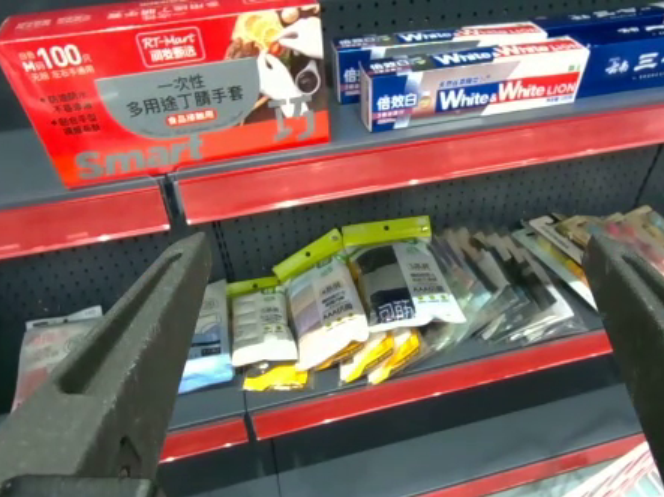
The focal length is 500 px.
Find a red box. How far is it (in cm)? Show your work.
Pixel: (164, 87)
Edge pixels: (22, 104), (323, 68)
Span in pixels = √((323 − 22)² + (104 − 68)²) = 303 px
Actual span ≈ 23.3 cm
Distance = focal length × actual span / span in pixels = 500 × 23.3 / 303 = 38.4 cm
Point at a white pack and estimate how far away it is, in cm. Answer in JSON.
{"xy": [53, 337], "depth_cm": 79.3}
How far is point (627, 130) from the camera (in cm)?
51.4
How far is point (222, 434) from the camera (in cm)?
72.9
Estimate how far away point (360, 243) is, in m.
0.845
